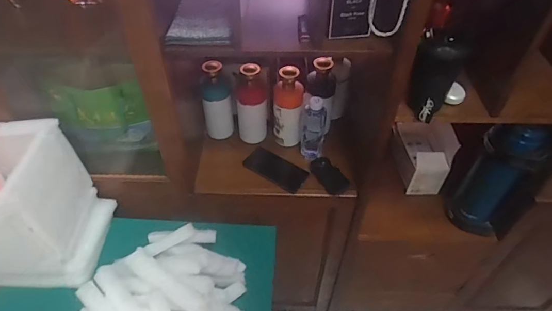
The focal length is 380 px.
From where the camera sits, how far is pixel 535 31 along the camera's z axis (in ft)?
2.078

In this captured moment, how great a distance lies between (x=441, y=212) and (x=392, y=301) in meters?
0.496

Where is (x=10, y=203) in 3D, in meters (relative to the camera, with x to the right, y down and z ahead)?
(-0.453, 0.081, 0.638)

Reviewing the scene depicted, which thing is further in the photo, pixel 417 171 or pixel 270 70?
pixel 417 171

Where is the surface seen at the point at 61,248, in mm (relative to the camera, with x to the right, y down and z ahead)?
(-441, 189, 775)

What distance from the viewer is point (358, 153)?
112.2 centimetres

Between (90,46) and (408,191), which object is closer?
(90,46)

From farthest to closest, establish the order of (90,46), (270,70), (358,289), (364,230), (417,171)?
(358,289), (364,230), (417,171), (270,70), (90,46)

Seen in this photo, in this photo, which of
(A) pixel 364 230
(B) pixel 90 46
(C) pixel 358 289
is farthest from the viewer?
(C) pixel 358 289

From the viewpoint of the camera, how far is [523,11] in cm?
65.5

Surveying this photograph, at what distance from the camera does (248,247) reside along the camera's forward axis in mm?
952

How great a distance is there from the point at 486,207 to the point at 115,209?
0.963 m

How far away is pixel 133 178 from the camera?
0.919 meters

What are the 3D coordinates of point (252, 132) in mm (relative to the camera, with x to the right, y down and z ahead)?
(-65, -62, 1015)

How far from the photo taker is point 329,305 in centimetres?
149.4

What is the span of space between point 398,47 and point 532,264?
123.6cm

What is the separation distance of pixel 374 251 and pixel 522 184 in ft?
1.836

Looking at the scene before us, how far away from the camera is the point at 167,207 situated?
1.004 meters

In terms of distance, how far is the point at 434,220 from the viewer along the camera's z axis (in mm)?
1195

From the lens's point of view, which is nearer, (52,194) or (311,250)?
(52,194)

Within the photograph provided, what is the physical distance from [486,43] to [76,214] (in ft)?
3.059

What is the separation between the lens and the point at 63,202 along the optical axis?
29.79 inches

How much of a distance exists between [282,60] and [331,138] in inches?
13.46
